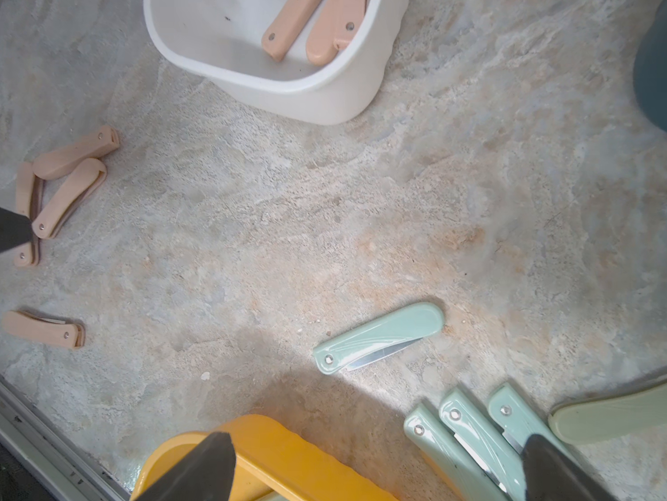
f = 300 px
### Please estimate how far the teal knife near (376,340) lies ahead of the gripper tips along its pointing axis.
4.3 inches ahead.

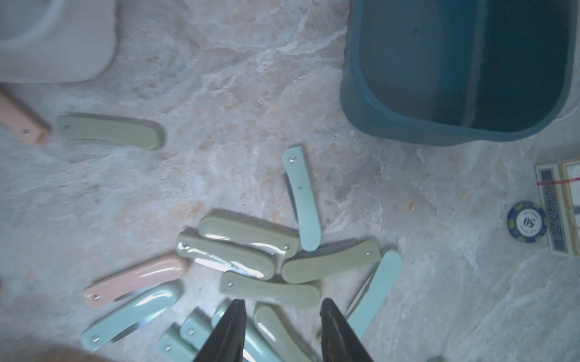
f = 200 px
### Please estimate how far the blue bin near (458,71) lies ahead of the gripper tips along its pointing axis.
7.3 inches ahead.

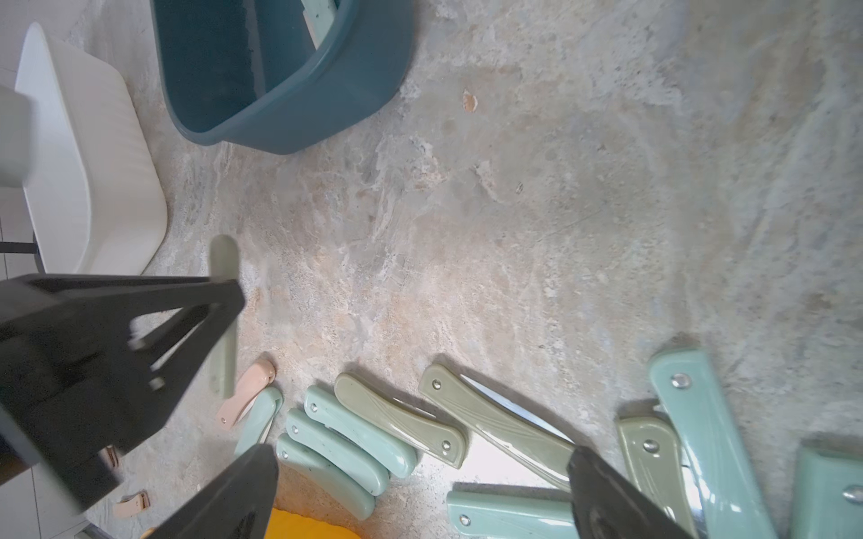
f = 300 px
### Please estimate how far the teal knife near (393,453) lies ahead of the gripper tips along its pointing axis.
2.7 inches ahead.

